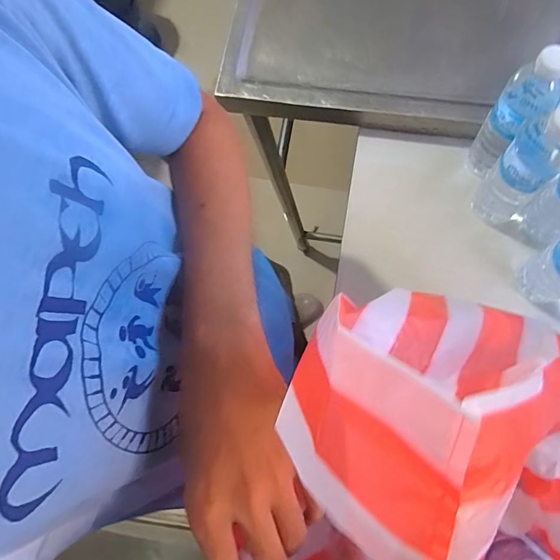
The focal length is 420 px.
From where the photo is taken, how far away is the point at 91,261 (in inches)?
9.27

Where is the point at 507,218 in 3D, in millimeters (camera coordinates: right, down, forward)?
(322, -88, 540)

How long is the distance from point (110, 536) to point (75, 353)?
1.440m

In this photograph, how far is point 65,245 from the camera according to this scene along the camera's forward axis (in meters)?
0.222

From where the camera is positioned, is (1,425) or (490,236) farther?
(490,236)

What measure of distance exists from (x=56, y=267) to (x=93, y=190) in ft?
0.155

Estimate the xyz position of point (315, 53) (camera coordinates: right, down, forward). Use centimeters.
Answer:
(5.7, -34.3, 60.9)

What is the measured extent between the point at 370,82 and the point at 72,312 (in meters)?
0.521

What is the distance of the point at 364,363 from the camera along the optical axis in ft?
0.523

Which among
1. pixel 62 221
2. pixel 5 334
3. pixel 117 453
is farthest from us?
pixel 117 453

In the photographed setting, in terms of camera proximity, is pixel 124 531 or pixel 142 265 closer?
pixel 142 265

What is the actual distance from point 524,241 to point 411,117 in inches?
9.21

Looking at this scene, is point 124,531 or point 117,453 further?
point 124,531

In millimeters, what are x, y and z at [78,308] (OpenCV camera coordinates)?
(-102, 14, 234)

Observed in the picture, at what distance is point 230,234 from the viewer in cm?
31.3

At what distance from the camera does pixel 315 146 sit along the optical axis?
1.760 m

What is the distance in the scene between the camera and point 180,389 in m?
0.318

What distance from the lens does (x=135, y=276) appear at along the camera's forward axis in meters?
0.270

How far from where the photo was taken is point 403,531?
0.139 m

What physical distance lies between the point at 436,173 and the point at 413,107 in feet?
0.332

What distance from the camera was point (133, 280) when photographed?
10.57 inches

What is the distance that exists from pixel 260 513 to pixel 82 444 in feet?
0.333

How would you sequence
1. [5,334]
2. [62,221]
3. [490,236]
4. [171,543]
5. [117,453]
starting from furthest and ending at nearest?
[171,543] > [490,236] > [117,453] > [62,221] > [5,334]
